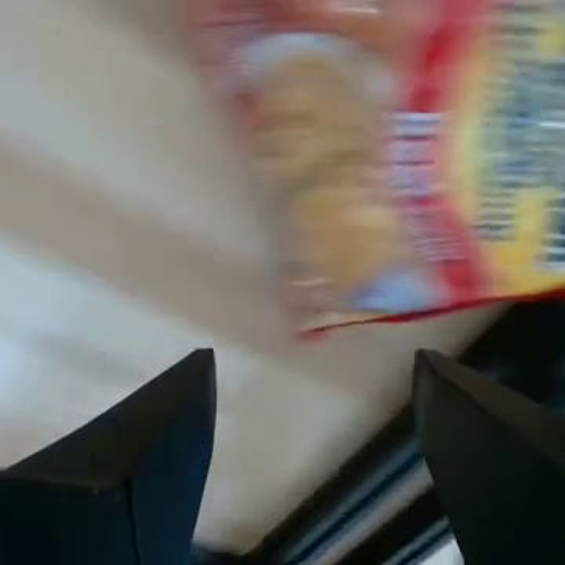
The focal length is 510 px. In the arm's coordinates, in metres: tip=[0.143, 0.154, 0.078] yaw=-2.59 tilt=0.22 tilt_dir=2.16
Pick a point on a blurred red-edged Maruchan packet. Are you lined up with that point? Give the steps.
Blurred red-edged Maruchan packet: pixel (437, 157)
Spot straight below the gripper: (296, 200)
Error right in the image ≈ 0.038 m
Error up in the image ≈ 0.027 m
Image right, in the arm's axes = (cos(yaw), sin(yaw)) = (cos(-2.59), sin(-2.59)) = (-0.852, -0.524)
Image up, in the arm's axes = (-sin(yaw), cos(yaw)) = (0.524, -0.852)
Move = error right × image right + error up × image up = 0.038 × (-0.852, -0.524) + 0.027 × (0.524, -0.852) = (-0.018, -0.043) m
New position = tip + move = (0.143, 0.154) + (-0.018, -0.043) = (0.125, 0.111) m
Distance to move = √((-0.018)² + (-0.043)²) = 0.047 m
Lined up (within 0.02 m)? 0.047 ≥ 0.02, so no
